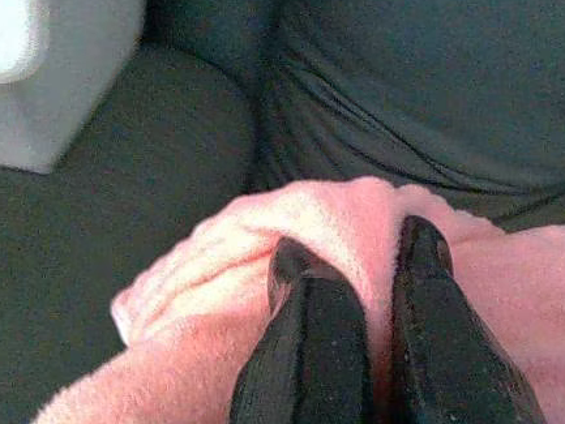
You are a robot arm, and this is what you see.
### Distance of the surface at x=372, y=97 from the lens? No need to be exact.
around 65cm

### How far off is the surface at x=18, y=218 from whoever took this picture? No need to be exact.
around 38cm

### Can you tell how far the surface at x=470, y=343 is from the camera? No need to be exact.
around 6cm

